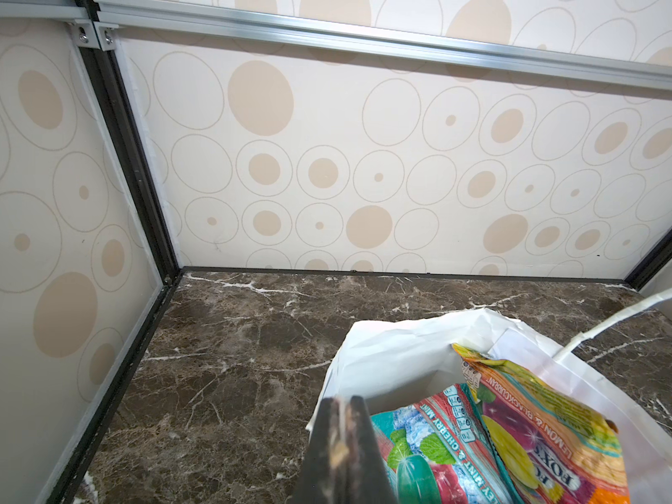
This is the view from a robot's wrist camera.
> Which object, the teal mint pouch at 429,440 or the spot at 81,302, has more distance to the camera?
spot at 81,302
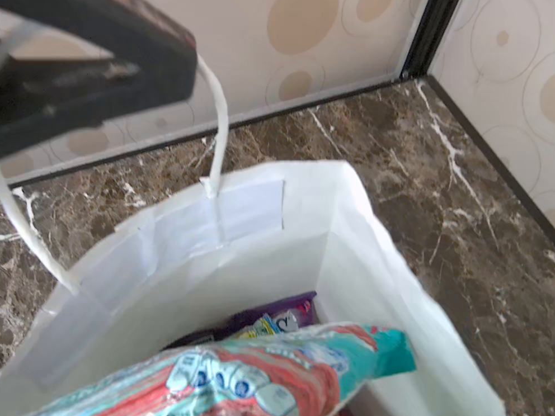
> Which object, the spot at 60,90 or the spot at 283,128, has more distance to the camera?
spot at 283,128
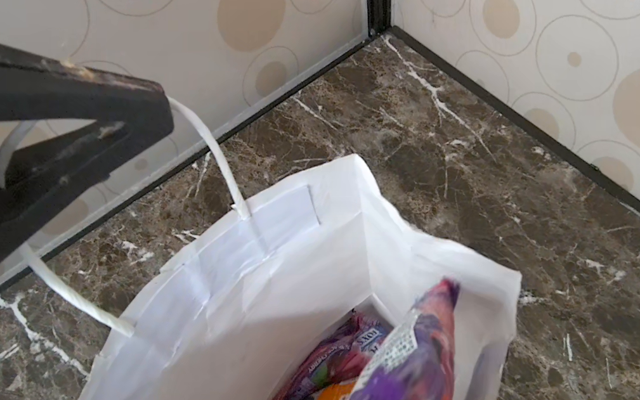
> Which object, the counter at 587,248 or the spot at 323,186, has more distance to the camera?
counter at 587,248
